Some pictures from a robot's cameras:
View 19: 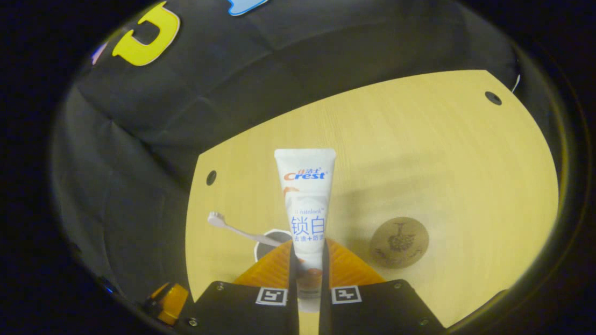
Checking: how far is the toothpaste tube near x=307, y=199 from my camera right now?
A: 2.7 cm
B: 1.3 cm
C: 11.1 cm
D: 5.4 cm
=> C
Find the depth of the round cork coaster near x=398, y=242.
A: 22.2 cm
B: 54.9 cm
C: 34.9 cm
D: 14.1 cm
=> A
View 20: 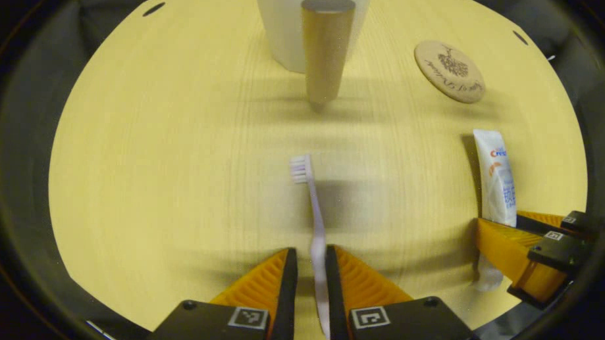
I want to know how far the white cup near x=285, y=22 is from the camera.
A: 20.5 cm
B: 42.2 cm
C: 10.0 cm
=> C
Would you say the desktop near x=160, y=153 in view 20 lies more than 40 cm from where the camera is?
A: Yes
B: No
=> B
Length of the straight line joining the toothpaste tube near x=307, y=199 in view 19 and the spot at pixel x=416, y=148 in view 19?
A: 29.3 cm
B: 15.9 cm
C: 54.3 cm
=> A
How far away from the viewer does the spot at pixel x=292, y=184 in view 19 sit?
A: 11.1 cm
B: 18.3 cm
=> A
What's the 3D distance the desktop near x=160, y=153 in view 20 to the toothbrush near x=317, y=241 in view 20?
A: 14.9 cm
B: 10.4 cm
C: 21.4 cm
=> A
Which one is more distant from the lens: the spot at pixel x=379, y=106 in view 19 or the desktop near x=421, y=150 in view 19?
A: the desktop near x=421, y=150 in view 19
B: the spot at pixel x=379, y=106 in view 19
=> B
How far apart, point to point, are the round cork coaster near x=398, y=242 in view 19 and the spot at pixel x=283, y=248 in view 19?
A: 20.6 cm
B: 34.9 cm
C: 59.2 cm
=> A
